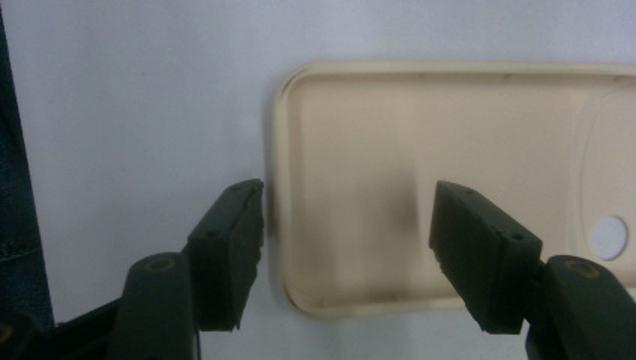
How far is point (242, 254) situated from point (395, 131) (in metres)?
0.071

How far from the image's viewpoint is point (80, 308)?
0.109 metres

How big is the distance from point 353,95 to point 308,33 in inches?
1.00

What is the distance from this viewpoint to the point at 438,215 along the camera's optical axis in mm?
90

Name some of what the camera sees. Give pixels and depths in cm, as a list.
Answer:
- cream plastic phone case (477,134): 11.9 cm

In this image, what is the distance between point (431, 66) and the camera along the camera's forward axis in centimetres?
11.5

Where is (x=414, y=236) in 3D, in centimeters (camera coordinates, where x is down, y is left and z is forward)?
(2.1, -3.6, 12.0)

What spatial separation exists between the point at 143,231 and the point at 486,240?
10.3 centimetres

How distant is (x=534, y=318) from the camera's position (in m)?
0.065

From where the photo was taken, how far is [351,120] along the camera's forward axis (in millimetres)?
114

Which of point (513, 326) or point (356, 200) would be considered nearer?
point (513, 326)

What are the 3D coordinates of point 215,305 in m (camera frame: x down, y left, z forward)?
(0.025, 0.020, 0.065)

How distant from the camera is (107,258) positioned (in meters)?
0.109

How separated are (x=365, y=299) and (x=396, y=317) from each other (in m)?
0.015

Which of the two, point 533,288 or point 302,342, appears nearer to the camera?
point 533,288

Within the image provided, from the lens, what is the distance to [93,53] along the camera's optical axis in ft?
0.336

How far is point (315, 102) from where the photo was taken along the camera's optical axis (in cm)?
11.2
